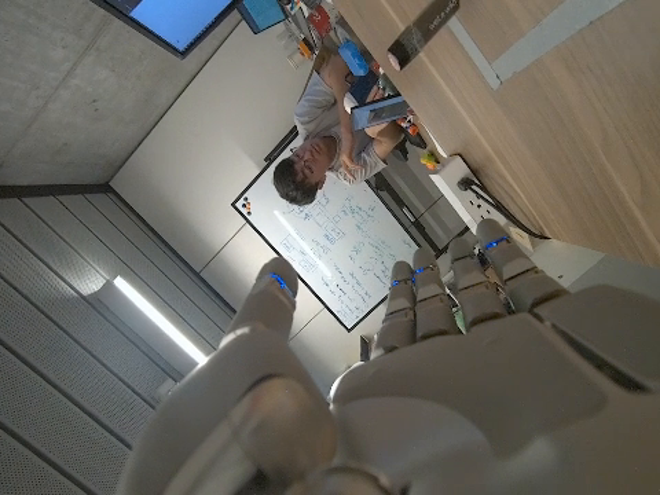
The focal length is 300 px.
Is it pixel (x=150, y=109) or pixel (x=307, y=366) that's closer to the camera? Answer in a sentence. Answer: In the comparison between pixel (x=150, y=109) and pixel (x=307, y=366), the closer to the camera is pixel (x=150, y=109).
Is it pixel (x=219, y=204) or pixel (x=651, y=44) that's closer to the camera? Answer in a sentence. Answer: In the comparison between pixel (x=219, y=204) and pixel (x=651, y=44), the closer to the camera is pixel (x=651, y=44).
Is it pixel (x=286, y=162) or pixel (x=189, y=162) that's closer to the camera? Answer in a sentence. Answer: In the comparison between pixel (x=286, y=162) and pixel (x=189, y=162), the closer to the camera is pixel (x=286, y=162).
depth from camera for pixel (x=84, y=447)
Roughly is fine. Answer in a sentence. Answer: The distance from the camera to pixel (x=84, y=447) comes out to 1.2 metres.
